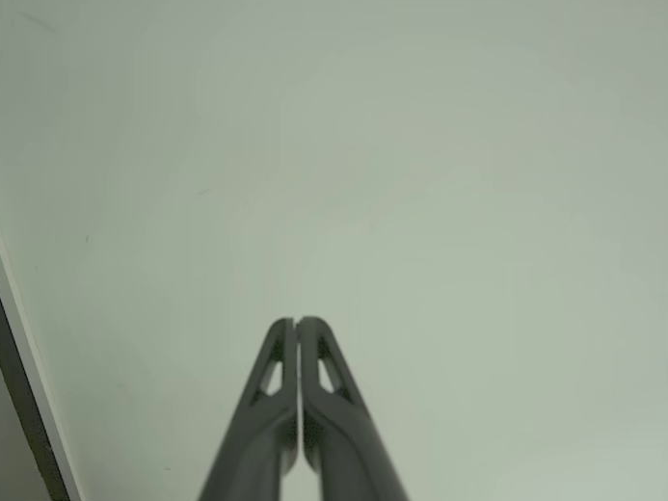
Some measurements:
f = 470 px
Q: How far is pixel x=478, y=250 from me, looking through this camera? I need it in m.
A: 0.70 m
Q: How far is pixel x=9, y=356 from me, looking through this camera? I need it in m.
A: 0.72 m
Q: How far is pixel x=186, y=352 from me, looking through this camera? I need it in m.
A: 0.74 m
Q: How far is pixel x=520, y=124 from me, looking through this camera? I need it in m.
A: 0.63 m
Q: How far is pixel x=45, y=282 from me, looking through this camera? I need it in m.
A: 0.67 m
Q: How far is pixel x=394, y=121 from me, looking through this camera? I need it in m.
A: 0.61 m
